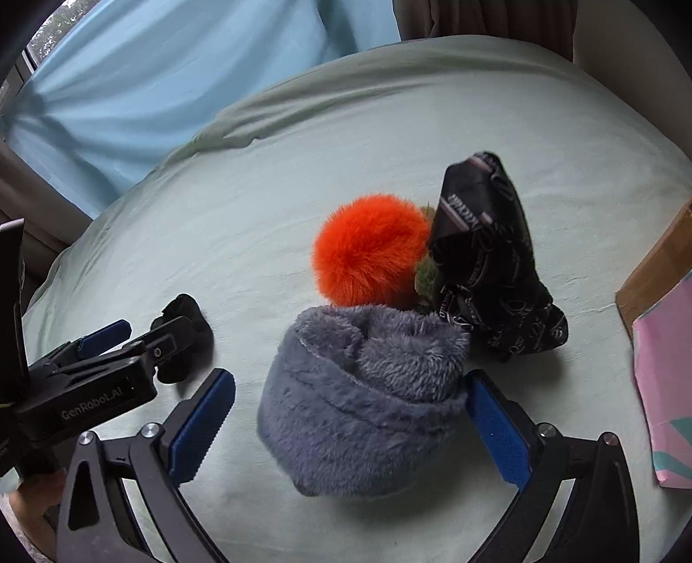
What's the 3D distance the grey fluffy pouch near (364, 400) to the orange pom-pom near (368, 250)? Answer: Around 7 cm.
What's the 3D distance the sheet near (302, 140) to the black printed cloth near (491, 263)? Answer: Around 31 cm.
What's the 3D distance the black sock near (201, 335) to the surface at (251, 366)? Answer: Around 6 cm.
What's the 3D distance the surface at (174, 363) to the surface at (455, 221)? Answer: Around 22 cm.
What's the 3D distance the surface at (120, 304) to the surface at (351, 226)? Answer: Around 33 cm.
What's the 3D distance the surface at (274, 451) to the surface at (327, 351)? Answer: Around 5 cm.
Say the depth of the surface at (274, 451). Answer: Around 9 cm.
